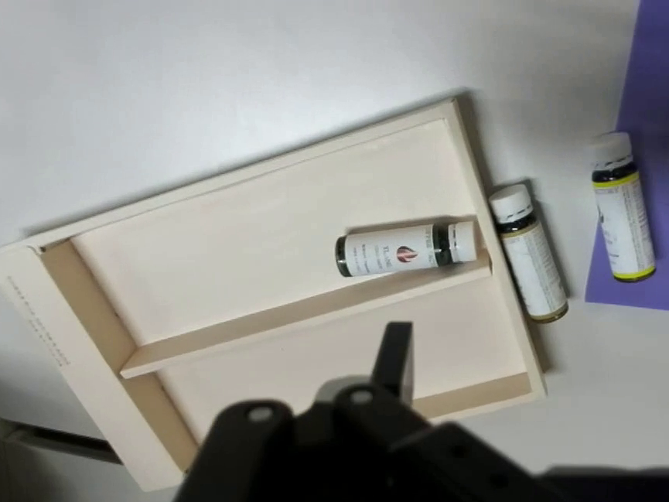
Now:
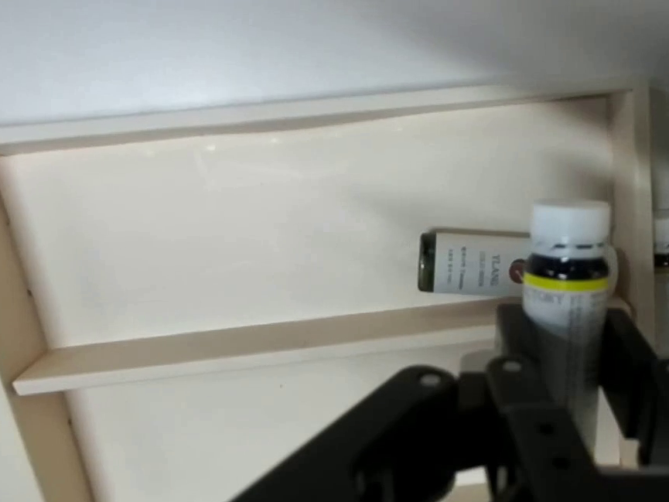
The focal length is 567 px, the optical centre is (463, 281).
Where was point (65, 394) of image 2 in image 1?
[155, 373]
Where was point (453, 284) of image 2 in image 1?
[362, 270]
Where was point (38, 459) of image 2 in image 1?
[148, 414]
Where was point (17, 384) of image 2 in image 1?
[122, 372]
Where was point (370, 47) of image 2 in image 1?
[275, 116]
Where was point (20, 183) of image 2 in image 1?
[91, 249]
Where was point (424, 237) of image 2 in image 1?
[338, 240]
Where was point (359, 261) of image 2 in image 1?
[308, 260]
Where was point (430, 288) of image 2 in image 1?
[349, 274]
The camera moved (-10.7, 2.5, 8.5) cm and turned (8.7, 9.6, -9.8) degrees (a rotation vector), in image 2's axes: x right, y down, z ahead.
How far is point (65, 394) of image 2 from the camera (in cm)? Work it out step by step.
In image 1: (155, 373)
Lens distortion: small
Corrected for the turn = (155, 373) rotated by (-8.7, -9.6, 9.8) degrees = (-16, 409)
Shift in x = -16 - 65 = -81 px
Pixels from centre = -16 - 463 = -479 px
Depth = (focal length × move right - pixels from centre × move ahead) / shift = (567 × (-10.7) - (-479) × 8.5) / (-81) = (-6066.9 - (-4071.5)) / (-81) = -1995.4 / (-81) = 24.6 cm
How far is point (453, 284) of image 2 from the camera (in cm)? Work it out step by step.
In image 1: (362, 270)
Lens distortion: small
Corrected for the turn = (362, 270) rotated by (-8.7, -9.6, 9.8) degrees = (255, 331)
Shift in x = 255 - 453 = -198 px
Pixels from centre = 255 - 463 = -208 px
Depth = (focal length × move right - pixels from centre × move ahead) / shift = (567 × (-10.7) - (-208) × 8.5) / (-198) = (-6066.9 - (-1768)) / (-198) = -4298.9 / (-198) = 21.7 cm
